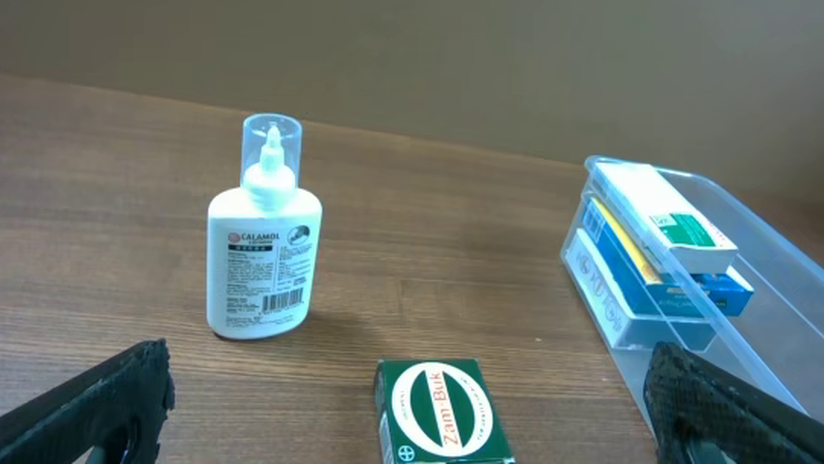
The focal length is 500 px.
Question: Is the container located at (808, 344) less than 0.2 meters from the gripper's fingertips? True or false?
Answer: False

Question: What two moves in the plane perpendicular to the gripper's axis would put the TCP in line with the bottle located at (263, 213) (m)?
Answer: Left by 0.078 meters, then down by 0.054 meters

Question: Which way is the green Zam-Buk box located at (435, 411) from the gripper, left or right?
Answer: Right

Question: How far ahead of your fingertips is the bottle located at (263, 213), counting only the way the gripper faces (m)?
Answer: Roughly 0.160 meters

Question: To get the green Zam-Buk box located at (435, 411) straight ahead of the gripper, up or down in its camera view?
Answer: Down

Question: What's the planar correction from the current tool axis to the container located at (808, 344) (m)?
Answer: Right by 0.280 meters, then down by 0.176 meters

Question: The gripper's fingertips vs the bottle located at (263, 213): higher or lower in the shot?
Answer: Lower

